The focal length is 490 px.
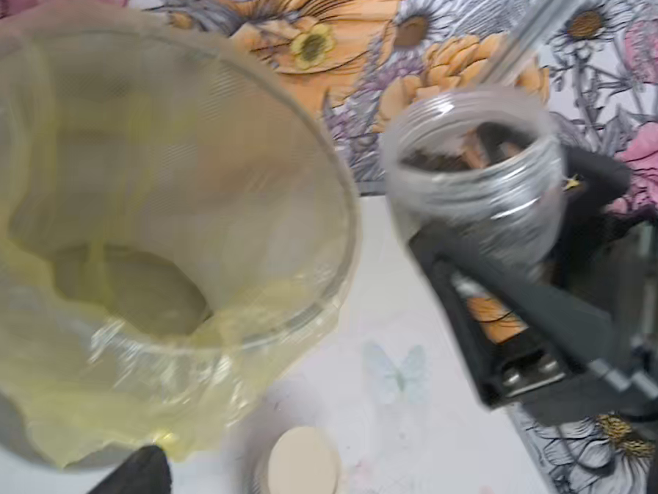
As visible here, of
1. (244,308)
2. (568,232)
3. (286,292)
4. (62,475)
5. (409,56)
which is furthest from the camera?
(409,56)

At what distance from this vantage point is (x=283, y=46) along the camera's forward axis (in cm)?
56.4

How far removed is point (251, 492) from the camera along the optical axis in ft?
1.774

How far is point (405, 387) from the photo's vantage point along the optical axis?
0.695 m

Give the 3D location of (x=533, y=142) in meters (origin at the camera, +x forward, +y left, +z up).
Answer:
(0.192, -0.085, 0.041)

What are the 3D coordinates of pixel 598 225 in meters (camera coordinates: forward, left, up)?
(0.218, -0.129, 0.009)

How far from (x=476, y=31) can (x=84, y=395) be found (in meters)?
0.640

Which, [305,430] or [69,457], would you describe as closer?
[69,457]

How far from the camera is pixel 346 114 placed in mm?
718

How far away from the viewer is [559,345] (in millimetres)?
176

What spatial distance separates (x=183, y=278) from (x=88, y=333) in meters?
0.347

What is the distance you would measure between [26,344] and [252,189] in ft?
0.839

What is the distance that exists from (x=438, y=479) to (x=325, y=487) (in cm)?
21.3

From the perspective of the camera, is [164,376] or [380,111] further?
[380,111]

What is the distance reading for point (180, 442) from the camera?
31.4 cm

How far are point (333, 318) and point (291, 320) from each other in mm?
37

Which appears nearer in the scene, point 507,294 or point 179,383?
point 507,294

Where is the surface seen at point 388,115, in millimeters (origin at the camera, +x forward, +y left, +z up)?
(771, -98, 199)

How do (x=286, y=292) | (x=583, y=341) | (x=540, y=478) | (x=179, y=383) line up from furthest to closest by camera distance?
(x=540, y=478) > (x=286, y=292) > (x=179, y=383) > (x=583, y=341)

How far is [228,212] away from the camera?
541mm

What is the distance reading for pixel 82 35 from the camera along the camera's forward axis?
38.3 cm

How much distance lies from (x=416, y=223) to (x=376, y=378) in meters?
0.511

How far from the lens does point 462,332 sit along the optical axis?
0.205m
